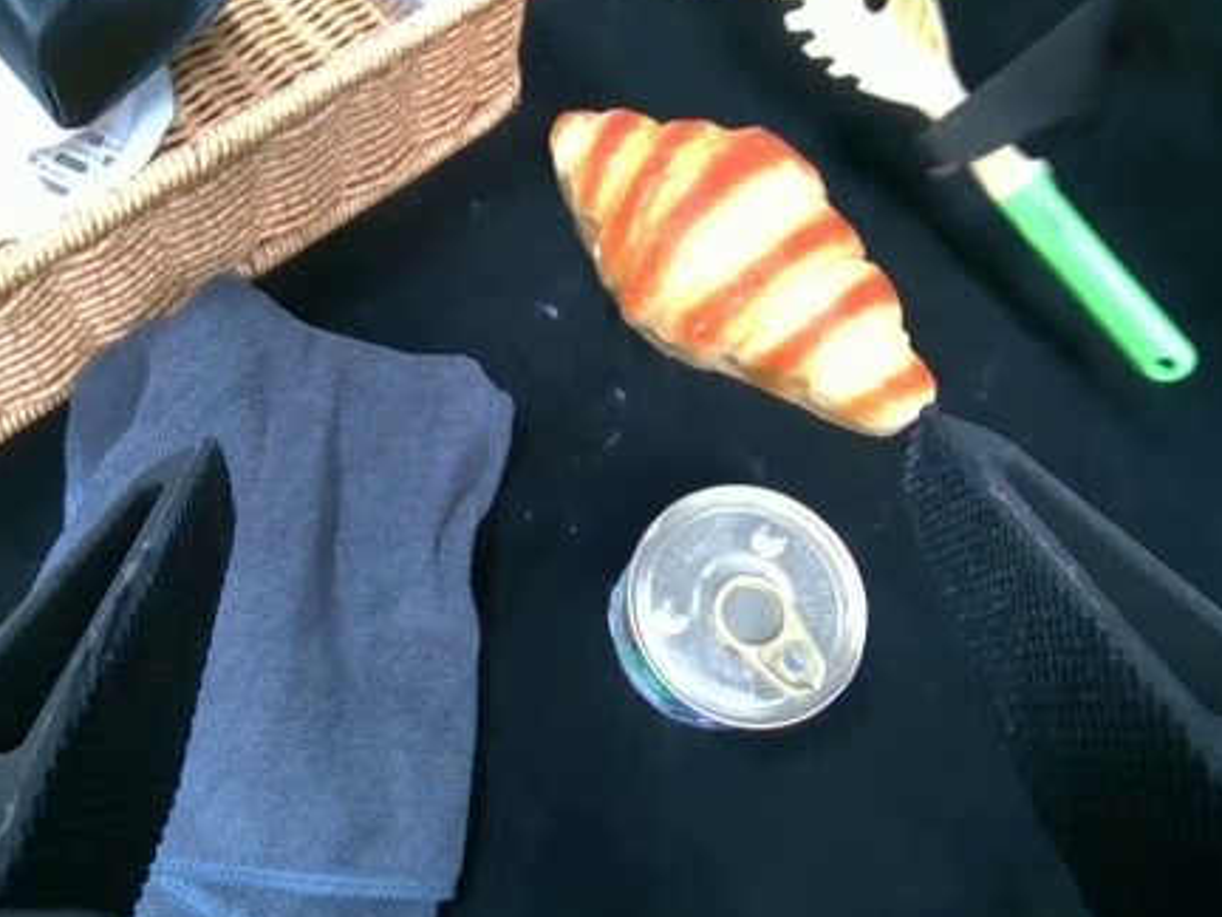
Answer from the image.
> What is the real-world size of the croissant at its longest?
12.1 cm
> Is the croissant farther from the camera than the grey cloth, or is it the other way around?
The croissant
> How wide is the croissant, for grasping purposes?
7.1 cm
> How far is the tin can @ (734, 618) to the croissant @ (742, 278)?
10.6 cm
